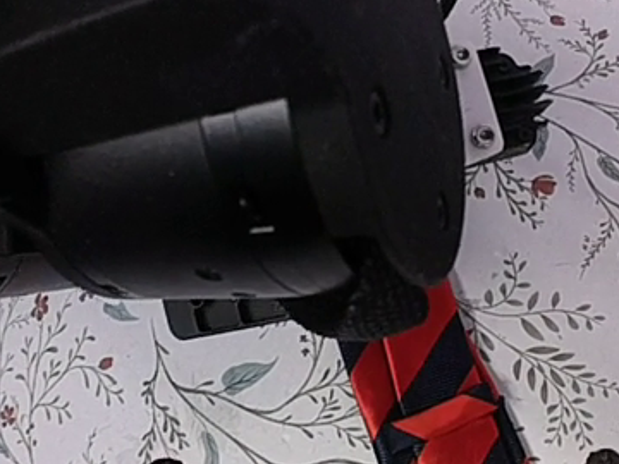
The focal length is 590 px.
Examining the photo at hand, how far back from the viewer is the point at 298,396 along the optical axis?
26.5 centimetres

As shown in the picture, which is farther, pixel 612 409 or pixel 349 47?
pixel 612 409

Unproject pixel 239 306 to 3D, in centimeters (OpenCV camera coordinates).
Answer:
(-2.4, 2.6, 20.0)

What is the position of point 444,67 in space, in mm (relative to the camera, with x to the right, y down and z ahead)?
(22, -27, 94)

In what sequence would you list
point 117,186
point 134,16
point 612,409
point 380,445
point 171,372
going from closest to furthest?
1. point 134,16
2. point 117,186
3. point 612,409
4. point 380,445
5. point 171,372

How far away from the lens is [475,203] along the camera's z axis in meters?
0.266

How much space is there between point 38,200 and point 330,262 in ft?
0.155

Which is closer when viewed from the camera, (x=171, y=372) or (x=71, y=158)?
(x=71, y=158)

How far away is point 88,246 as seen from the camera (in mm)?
84

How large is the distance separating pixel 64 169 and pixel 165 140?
0.82 inches

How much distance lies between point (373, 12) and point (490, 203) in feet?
0.693

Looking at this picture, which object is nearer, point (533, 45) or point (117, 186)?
point (117, 186)

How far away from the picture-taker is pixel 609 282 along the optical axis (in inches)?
8.80

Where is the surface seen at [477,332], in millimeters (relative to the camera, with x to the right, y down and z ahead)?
(71, 44, 241)

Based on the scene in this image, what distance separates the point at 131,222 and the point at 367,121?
36 millimetres

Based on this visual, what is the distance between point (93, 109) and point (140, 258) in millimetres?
24

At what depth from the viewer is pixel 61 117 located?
0.069 meters

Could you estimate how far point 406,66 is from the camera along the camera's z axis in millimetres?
74

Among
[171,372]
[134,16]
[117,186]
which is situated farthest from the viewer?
[171,372]

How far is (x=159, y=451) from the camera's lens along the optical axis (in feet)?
0.937

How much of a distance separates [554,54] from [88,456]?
13.32 inches

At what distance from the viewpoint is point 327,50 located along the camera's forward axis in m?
0.054

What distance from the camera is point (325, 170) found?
61 millimetres
